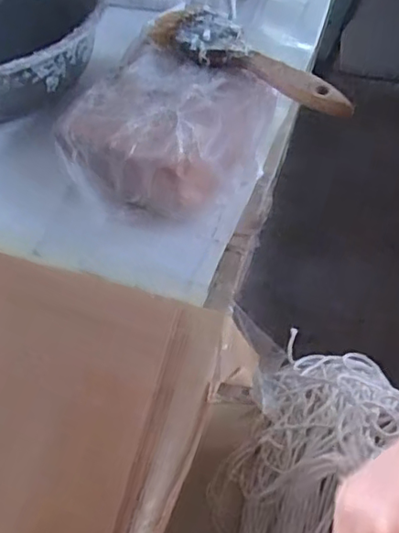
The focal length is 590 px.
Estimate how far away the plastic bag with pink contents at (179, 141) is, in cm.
44.5
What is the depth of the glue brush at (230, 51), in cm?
43.9
